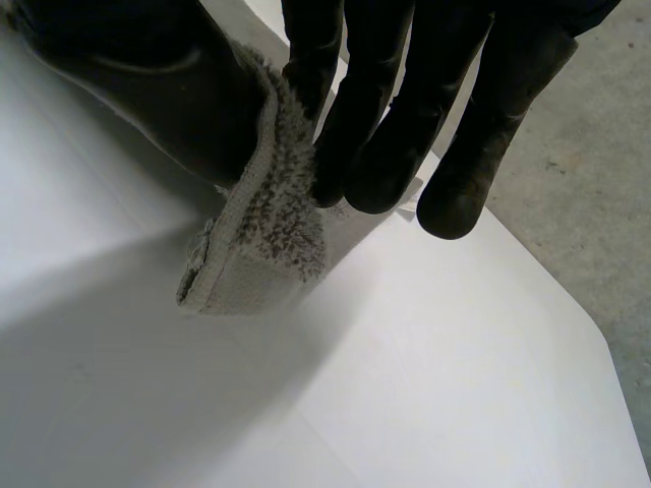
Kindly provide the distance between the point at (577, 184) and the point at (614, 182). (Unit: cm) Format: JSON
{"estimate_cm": 4.4}
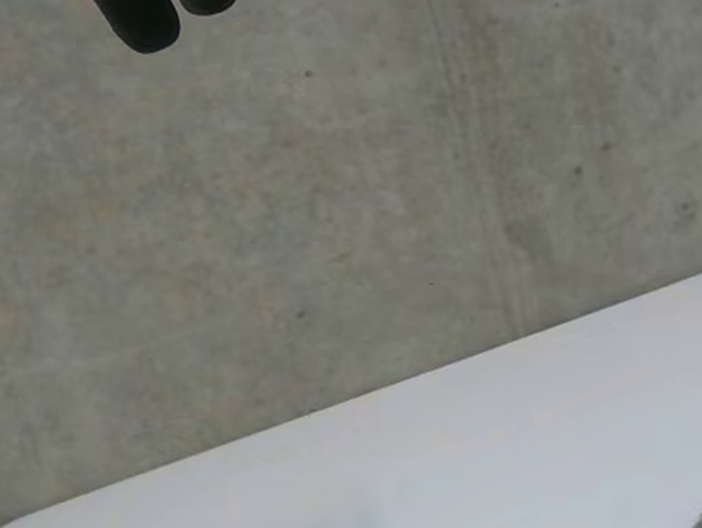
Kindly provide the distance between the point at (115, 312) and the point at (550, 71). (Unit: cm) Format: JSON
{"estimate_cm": 47.4}
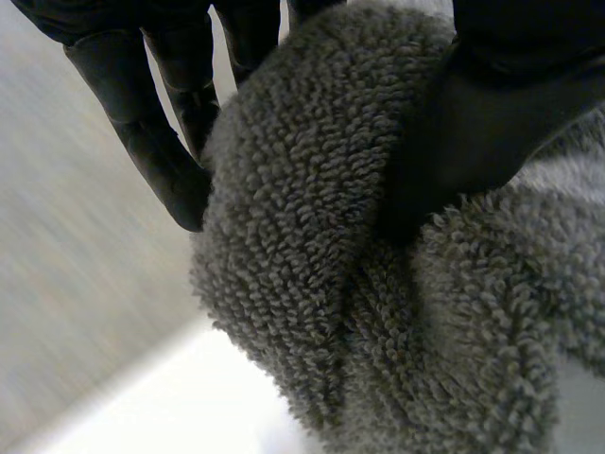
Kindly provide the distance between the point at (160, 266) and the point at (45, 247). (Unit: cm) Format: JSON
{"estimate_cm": 14.4}
